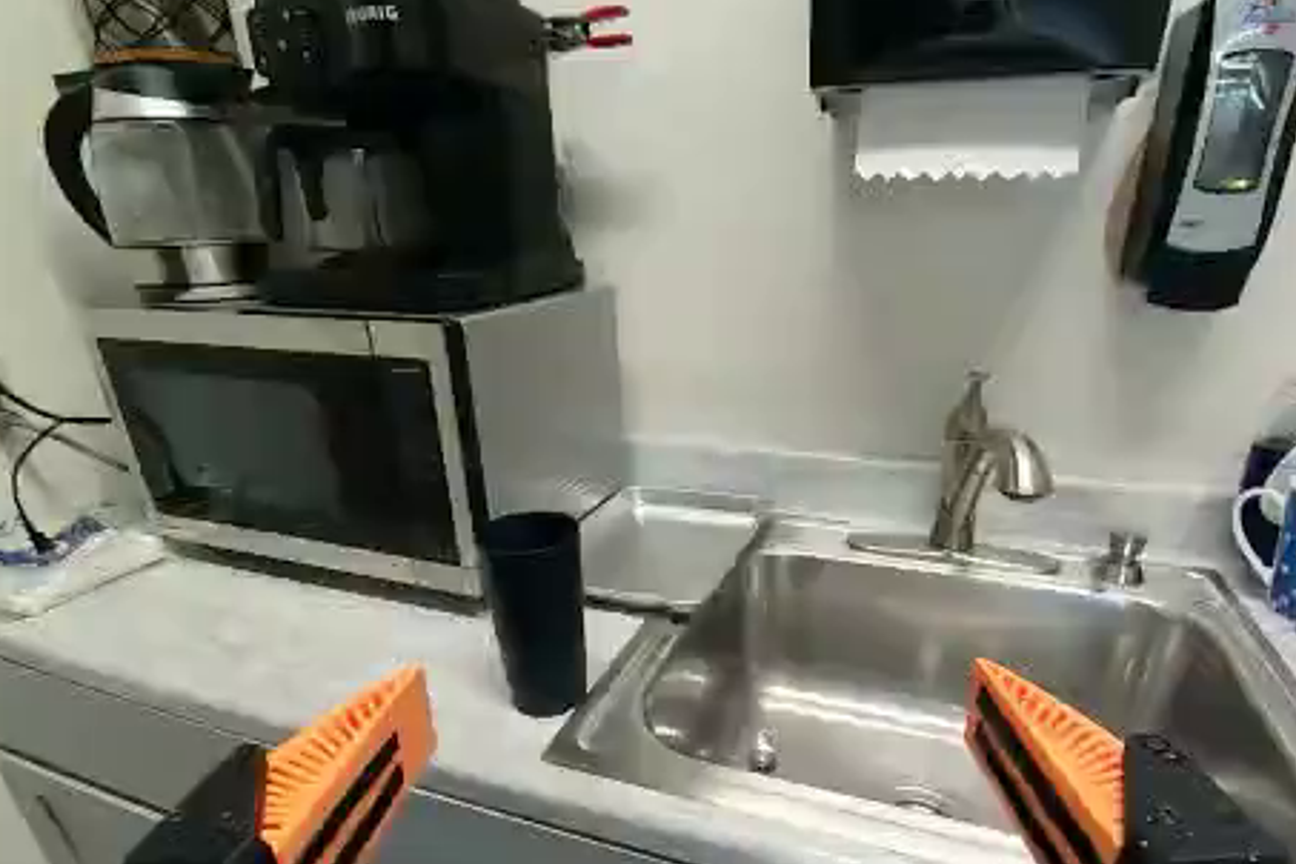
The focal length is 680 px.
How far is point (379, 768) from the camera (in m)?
0.153
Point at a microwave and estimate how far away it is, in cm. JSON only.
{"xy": [344, 442], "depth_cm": 72.0}
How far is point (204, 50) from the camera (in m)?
0.863
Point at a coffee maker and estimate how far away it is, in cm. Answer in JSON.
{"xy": [410, 175], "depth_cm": 75.5}
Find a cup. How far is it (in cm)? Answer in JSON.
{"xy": [530, 556], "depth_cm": 54.3}
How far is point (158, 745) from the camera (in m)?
0.703
